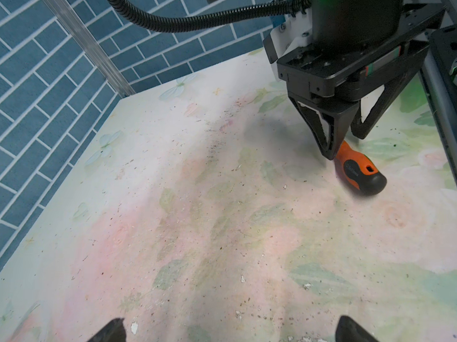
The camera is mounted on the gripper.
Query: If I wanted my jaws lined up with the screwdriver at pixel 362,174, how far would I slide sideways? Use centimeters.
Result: About 13.0 centimeters right, I think.
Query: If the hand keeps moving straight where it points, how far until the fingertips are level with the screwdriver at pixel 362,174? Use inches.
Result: Approximately 5.1 inches.
